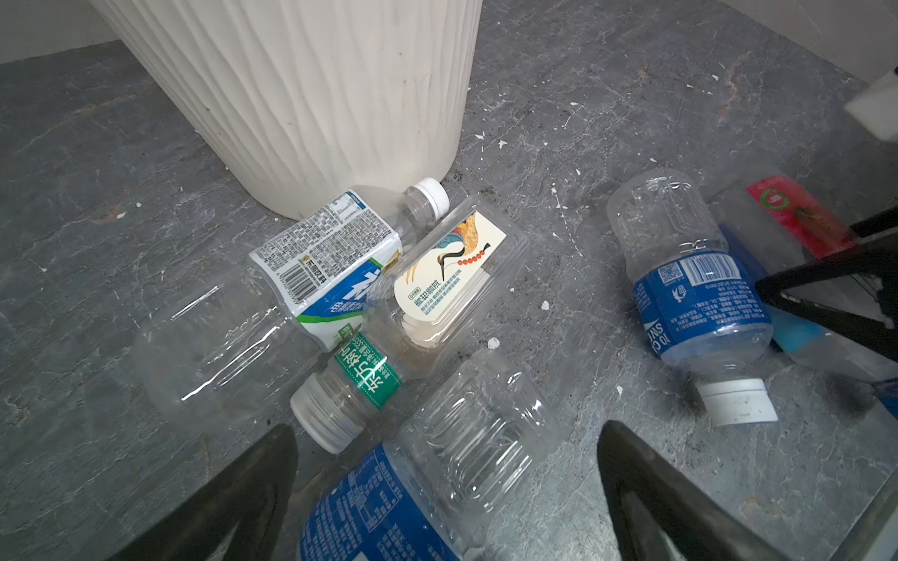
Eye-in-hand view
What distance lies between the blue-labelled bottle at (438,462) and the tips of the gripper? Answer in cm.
About 5.7 cm from the blue-labelled bottle at (438,462).
